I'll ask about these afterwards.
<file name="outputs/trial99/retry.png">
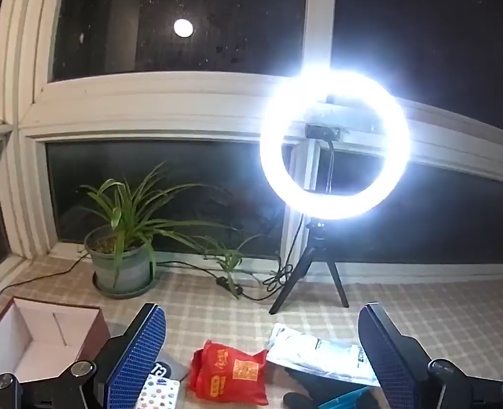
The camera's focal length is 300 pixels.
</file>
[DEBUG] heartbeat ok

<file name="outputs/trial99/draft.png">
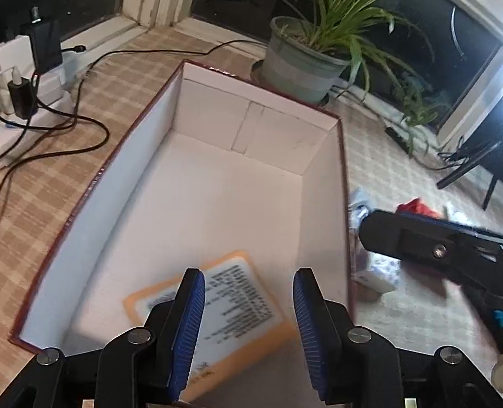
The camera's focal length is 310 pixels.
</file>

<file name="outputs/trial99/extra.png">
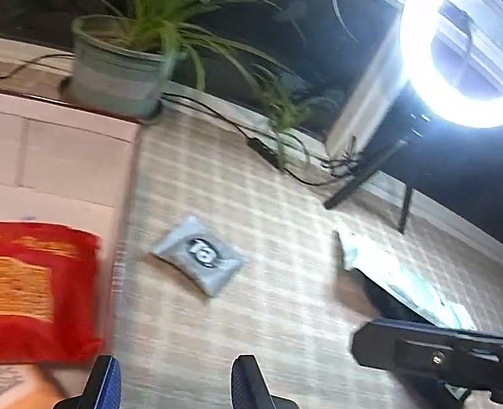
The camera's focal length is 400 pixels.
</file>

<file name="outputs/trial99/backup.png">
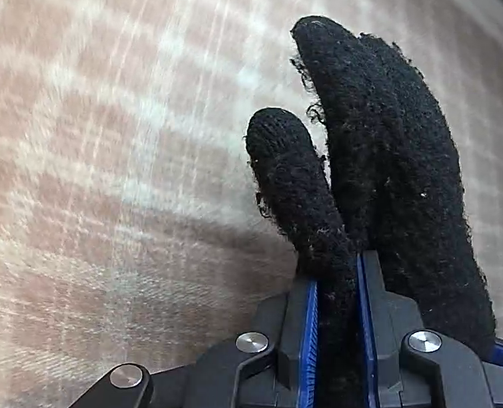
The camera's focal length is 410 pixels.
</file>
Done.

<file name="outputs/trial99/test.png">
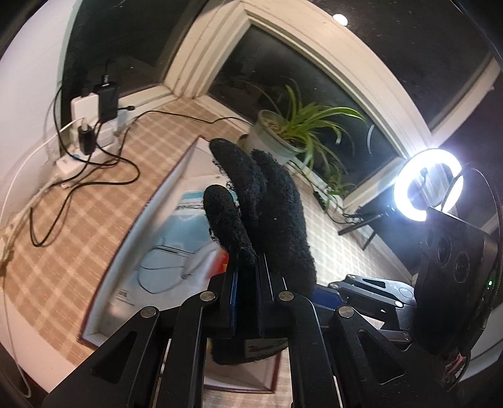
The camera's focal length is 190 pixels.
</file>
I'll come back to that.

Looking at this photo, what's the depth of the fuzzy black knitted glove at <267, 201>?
Around 12 centimetres
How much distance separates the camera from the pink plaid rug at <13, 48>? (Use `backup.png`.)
Around 15 centimetres
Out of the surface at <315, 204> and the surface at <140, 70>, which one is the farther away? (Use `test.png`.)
The surface at <315, 204>
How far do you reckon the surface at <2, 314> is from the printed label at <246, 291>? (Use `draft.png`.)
Around 21 centimetres
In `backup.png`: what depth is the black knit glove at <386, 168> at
Around 12 centimetres
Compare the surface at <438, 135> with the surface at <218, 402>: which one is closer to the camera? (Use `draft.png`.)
The surface at <218, 402>
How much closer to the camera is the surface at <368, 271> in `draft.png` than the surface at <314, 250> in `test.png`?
14 centimetres
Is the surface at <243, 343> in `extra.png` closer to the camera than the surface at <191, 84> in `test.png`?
Yes
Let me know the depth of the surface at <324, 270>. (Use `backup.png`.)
Around 11 centimetres
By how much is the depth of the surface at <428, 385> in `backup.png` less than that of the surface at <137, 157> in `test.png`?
23 centimetres
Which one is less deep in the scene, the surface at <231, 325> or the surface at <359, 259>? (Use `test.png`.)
The surface at <231, 325>
